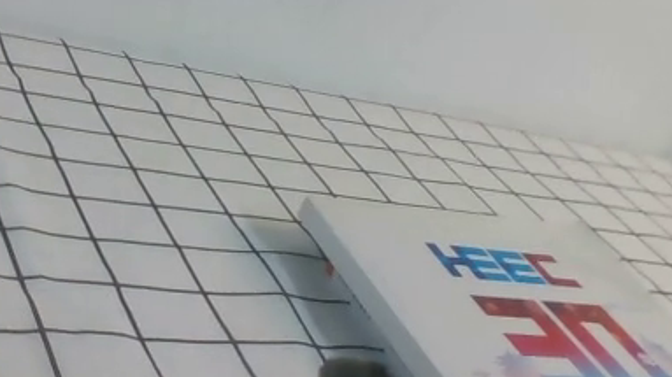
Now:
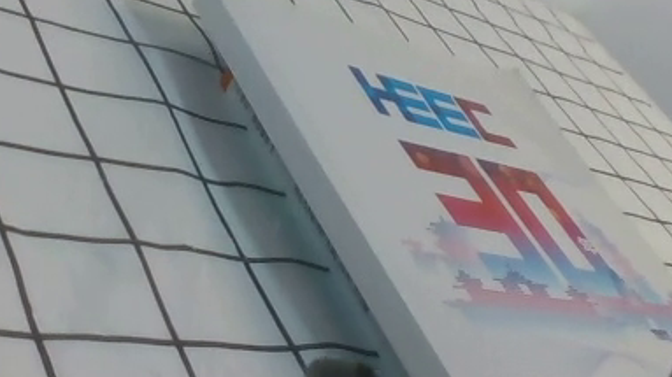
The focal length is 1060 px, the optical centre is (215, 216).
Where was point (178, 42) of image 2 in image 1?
[290, 245]
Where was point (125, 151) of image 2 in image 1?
[255, 333]
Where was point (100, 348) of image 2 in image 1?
out of view
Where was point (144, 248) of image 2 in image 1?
out of view
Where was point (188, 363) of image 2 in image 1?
out of view
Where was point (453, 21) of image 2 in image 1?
[536, 184]
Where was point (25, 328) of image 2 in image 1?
out of view
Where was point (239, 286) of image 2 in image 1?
out of view
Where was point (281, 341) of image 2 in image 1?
out of view
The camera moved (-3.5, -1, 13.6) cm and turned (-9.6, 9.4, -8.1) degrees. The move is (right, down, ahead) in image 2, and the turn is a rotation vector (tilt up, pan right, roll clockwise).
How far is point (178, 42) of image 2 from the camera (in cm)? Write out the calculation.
Match in image 1: (290, 245)
Lens distortion: small
Corrected for the turn = (290, 245) rotated by (9.6, -9.4, 8.1) degrees = (124, 65)
Parallax in x = 124 − 178 = -54 px
Pixels from centre = 124 − 215 = -91 px
Depth = (focal length × move right − pixels from centre × move ahead) ÷ parallax = (1060 × (-3.5) − (-91) × 13.6) ÷ (-54) = (-3710 − (-1237.6)) ÷ (-54) = -2472.4 ÷ (-54) = 45.8 cm
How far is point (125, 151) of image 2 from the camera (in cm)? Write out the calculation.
Match in image 1: (255, 333)
Lens distortion: small
Corrected for the turn = (255, 333) rotated by (9.6, -9.4, 8.1) degrees = (76, 147)
Parallax in x = 76 − 125 = -49 px
Pixels from centre = 76 − 215 = -139 px
Depth = (focal length × move right − pixels from centre × move ahead) ÷ parallax = (1060 × (-3.5) − (-139) × 13.6) ÷ (-49) = (-3710 − (-1890.4)) ÷ (-49) = -1819.6 ÷ (-49) = 37.1 cm
